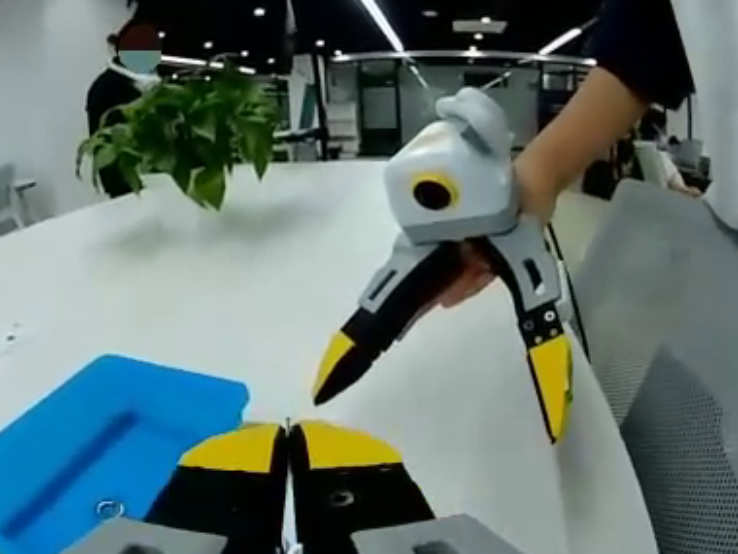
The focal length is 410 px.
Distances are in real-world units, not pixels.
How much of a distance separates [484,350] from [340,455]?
0.303 meters

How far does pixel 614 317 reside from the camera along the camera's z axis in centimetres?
38.2

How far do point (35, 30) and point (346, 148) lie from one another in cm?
432.0

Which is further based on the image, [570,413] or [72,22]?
[72,22]

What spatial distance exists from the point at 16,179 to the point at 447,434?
3643 mm

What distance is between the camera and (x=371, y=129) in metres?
5.572

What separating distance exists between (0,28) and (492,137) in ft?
13.652

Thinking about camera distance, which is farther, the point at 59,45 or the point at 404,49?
the point at 404,49

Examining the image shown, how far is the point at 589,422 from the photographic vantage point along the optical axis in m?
0.266

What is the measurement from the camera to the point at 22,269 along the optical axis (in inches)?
20.83

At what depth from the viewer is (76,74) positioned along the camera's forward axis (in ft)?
7.797

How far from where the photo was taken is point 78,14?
2245mm

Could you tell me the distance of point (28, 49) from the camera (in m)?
2.010

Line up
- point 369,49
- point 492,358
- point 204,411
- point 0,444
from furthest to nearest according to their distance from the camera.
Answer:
point 369,49
point 492,358
point 204,411
point 0,444

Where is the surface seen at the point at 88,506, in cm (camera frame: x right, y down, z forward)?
(-15.7, 14.5, 17.5)

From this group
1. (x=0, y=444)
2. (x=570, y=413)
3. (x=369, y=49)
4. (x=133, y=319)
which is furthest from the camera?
(x=369, y=49)

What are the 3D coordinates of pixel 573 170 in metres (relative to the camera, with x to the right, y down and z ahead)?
(0.164, -0.077, 0.285)

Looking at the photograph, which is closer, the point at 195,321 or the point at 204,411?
the point at 204,411

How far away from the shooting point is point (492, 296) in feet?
1.576

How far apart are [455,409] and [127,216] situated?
928 mm

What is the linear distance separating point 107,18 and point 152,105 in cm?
334.2

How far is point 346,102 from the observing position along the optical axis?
17.818 ft

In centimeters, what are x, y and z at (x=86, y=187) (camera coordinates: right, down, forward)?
(-220.2, -68.1, 261.2)
